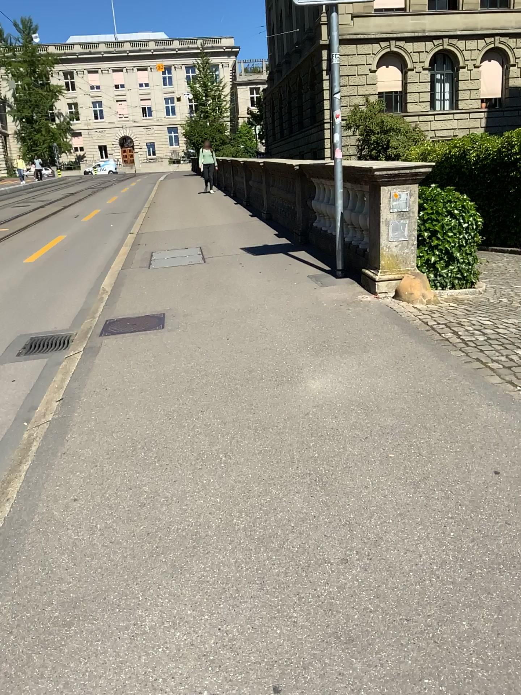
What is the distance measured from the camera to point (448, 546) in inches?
76.2

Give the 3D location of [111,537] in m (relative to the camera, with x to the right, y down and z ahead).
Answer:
(-0.55, 0.71, 2.13)

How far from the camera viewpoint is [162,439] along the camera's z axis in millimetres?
2830

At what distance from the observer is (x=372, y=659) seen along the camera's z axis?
1541 millimetres

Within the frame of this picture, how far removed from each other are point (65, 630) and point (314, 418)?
1524mm

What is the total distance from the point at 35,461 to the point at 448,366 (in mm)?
2307

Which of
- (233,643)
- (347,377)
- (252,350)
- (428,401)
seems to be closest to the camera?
(233,643)

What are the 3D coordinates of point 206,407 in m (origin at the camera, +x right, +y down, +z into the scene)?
(-0.30, 0.34, 3.15)

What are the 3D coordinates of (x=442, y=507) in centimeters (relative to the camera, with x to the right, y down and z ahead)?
(67, 60, 213)

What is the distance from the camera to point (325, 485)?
2.33 m

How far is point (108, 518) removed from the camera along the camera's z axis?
2250mm

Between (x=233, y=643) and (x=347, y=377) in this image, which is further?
(x=347, y=377)

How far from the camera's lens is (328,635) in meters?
1.63

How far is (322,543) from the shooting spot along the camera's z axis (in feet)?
6.57

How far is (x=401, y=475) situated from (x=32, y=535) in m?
1.46

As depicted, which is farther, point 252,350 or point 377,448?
point 252,350

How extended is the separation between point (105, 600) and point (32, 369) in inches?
101

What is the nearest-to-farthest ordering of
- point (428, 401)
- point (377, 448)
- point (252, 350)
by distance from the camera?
point (377, 448) → point (428, 401) → point (252, 350)

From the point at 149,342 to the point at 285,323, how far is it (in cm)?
106

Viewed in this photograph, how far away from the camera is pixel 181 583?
1.87 metres

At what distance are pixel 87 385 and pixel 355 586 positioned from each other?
233 centimetres

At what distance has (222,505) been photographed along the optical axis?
227 cm

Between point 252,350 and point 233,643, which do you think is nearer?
point 233,643
